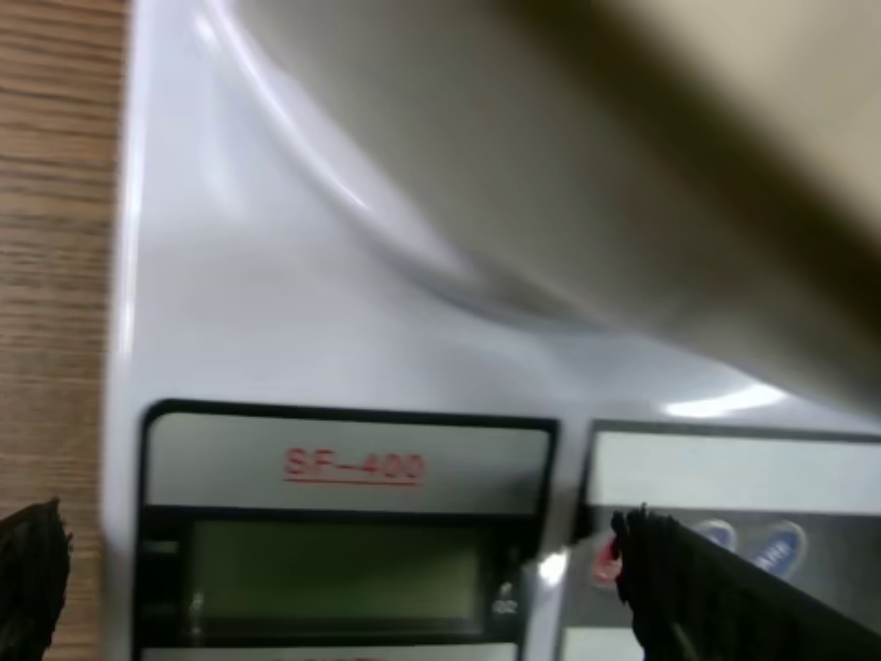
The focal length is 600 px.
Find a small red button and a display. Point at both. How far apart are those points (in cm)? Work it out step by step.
Small red button: at (612, 559), depth ≈ 10.5 cm
Display: at (329, 573), depth ≈ 9.8 cm
Difference in the image plane ≈ 5.0 cm
Depth difference = 10.5 - 9.8 = 0.7 cm
Straight-line distance = √(difference in the image plane² + depth difference²) = √(5.0² + 0.7²) = 5.0 cm
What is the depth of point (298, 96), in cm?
8.6
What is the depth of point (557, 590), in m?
0.104
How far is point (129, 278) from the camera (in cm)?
9.0
